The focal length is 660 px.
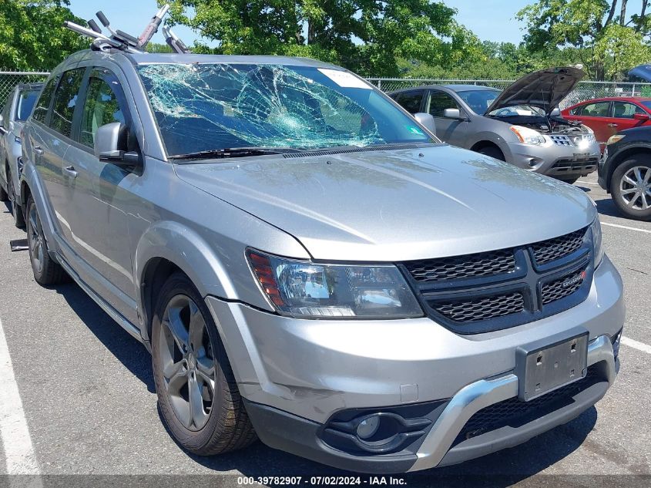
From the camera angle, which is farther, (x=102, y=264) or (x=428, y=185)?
(x=102, y=264)

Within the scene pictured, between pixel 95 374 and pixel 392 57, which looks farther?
pixel 392 57

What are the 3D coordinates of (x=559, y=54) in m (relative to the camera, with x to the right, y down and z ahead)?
(14.46, -11.70, 40.72)

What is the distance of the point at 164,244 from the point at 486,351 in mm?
1362

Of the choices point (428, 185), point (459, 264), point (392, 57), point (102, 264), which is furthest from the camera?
point (392, 57)

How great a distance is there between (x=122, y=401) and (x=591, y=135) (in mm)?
8460

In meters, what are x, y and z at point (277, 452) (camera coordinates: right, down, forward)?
(-0.21, 0.94, 2.96)

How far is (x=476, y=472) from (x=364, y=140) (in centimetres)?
183

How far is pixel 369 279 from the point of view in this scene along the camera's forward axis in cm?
225

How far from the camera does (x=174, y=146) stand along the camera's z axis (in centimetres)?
314

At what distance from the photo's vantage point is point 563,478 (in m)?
2.75

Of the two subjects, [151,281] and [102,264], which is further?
[102,264]

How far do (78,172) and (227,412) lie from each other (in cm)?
199

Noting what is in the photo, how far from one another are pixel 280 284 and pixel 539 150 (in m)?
7.83

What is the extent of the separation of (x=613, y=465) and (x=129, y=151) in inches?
104

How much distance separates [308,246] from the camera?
2260 millimetres

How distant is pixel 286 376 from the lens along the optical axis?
224 cm

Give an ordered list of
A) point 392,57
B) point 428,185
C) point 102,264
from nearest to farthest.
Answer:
1. point 428,185
2. point 102,264
3. point 392,57

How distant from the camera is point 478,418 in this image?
237cm

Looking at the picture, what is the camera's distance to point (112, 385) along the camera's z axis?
3662 millimetres

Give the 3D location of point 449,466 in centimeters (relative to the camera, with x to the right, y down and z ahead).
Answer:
(54, 97, 288)

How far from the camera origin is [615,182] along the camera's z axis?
27.3 ft

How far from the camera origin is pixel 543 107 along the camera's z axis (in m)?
9.62
